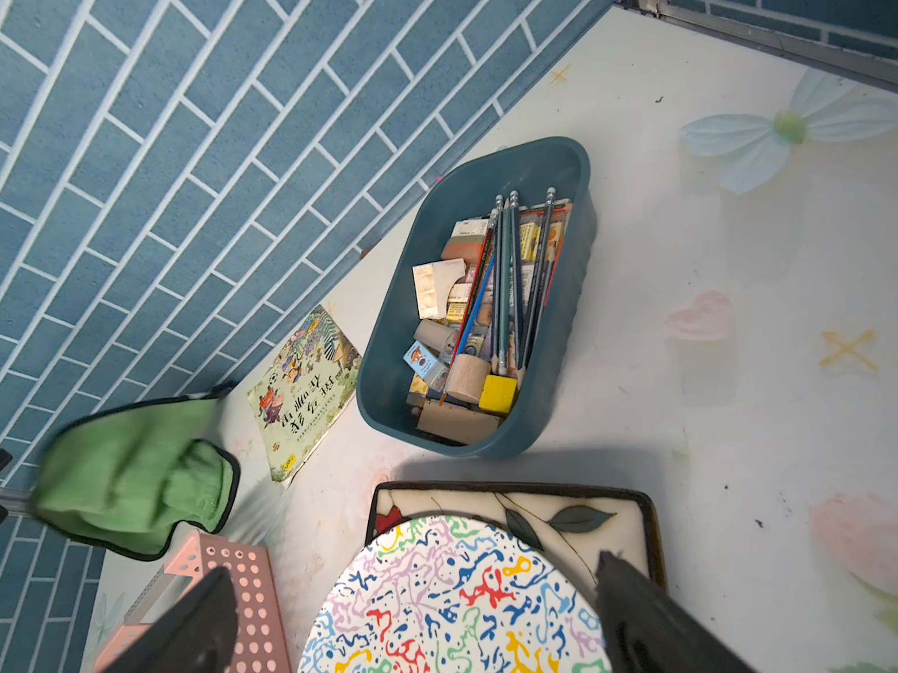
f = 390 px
is the round squiggle-patterned plate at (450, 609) more right than the gripper fingers
Answer in JSON.
=> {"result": true}
wrist cam: the round squiggle-patterned plate above or below the jaws' center line, how far
[centimeters] Answer in JSON. Use signs: + is up.
=> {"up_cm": -16.3}
Along the approach direction, how far must the gripper still advance to reach the round squiggle-patterned plate (centimeters)? Answer in JSON.
=> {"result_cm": 9.6}
